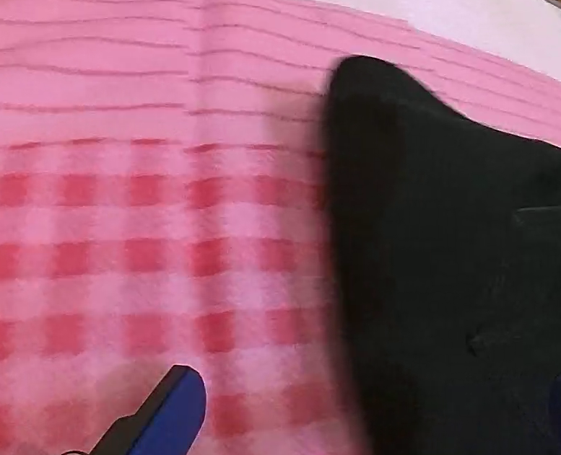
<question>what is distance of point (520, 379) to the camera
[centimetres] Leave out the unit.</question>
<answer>13.2</answer>
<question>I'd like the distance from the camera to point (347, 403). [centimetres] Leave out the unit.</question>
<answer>13.7</answer>
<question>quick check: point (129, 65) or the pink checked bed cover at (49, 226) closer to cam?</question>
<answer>pink checked bed cover at (49, 226)</answer>
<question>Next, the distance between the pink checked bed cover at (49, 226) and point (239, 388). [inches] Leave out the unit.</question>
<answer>3.3</answer>
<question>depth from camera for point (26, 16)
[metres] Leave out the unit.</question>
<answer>0.186</answer>
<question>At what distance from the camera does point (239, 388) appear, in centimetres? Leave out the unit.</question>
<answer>13.1</answer>
